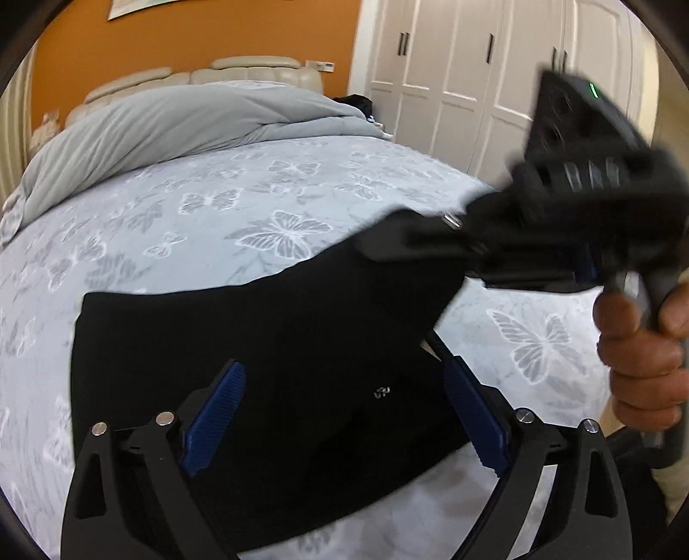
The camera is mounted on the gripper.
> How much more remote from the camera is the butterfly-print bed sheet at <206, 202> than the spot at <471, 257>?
12.6 inches.
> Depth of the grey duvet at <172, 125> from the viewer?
22.9 inches.
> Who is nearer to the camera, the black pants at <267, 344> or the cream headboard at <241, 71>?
The black pants.
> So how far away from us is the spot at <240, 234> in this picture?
14.1 inches.
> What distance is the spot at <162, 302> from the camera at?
8.8 inches.
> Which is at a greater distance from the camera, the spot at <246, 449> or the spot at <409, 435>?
The spot at <409, 435>.
